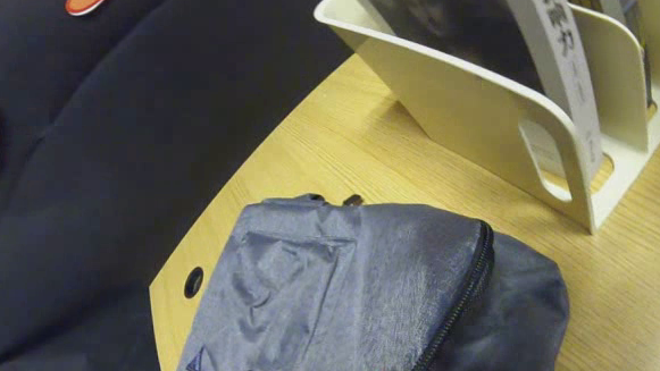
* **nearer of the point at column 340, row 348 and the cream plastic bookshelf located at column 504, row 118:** cream plastic bookshelf located at column 504, row 118
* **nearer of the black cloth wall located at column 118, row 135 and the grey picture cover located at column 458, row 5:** grey picture cover
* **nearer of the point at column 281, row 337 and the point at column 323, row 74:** point at column 281, row 337
